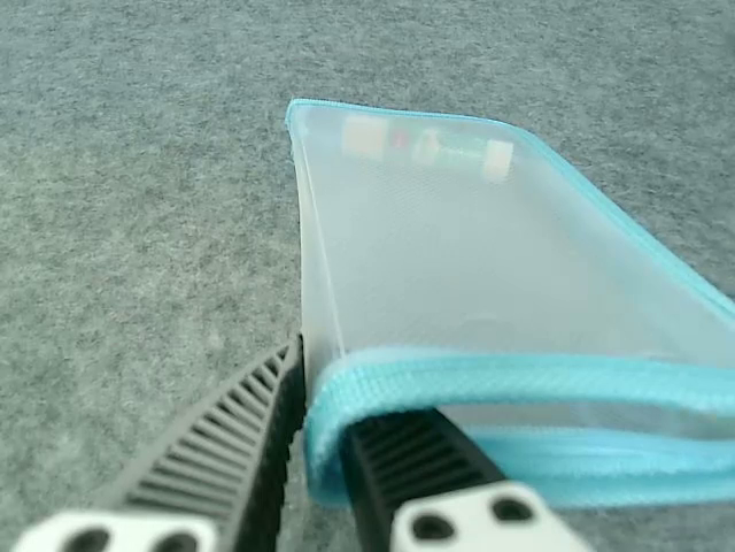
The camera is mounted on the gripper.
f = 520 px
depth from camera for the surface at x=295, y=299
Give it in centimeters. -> The camera is separated from the surface at x=295, y=299 by 21.0 cm.
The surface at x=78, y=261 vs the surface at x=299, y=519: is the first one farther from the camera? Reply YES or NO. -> YES
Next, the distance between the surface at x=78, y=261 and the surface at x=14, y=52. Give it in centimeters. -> The Euclidean distance from the surface at x=78, y=261 to the surface at x=14, y=52 measures 16.4 cm.
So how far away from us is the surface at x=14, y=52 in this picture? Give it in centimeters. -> The estimated depth of the surface at x=14, y=52 from the camera is 29.4 cm.
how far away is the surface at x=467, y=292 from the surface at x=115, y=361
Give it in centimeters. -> Between the surface at x=115, y=361 and the surface at x=467, y=292, the distance is 13.8 cm.
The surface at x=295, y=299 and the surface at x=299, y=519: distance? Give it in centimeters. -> The distance of the surface at x=295, y=299 from the surface at x=299, y=519 is about 8.1 cm.
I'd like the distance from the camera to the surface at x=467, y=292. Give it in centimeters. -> The surface at x=467, y=292 lies at roughly 20.6 cm from the camera.
